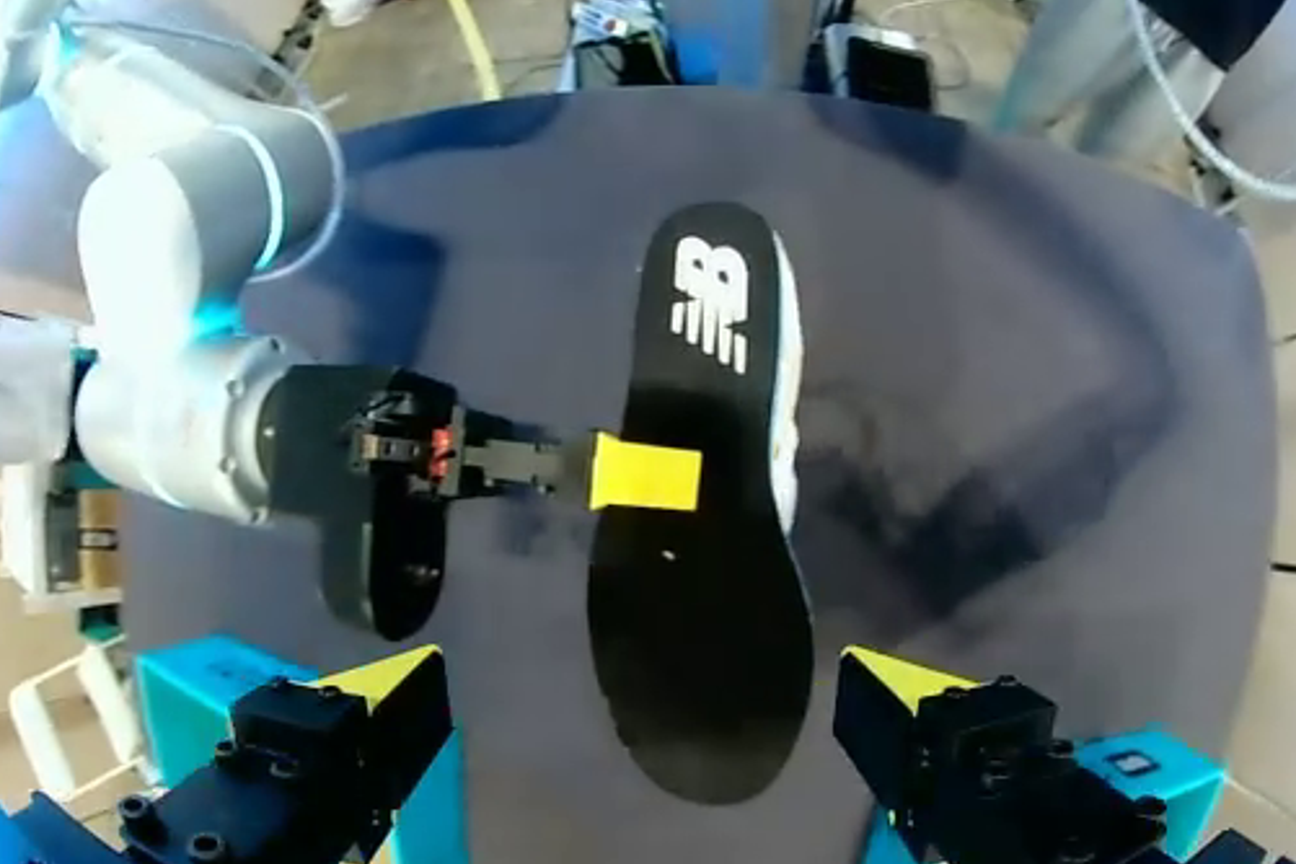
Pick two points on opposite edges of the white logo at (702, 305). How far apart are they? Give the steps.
True size ~ 2.8 cm
Endpoints: (676, 305), (746, 305)
Size in the image = 746 - 676 = 70 px
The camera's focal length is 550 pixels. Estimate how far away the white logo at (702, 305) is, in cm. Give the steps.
Depth = focal length * true size / size in the image = 550 * 2.8 / 70 = 22.0 cm
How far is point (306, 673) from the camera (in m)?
0.47
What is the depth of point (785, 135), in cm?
45.4
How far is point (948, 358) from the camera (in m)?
0.42
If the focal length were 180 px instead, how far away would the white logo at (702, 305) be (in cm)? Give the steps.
Depth = focal length * true size / size in the image = 180 * 2.8 / 70 = 7.2 cm
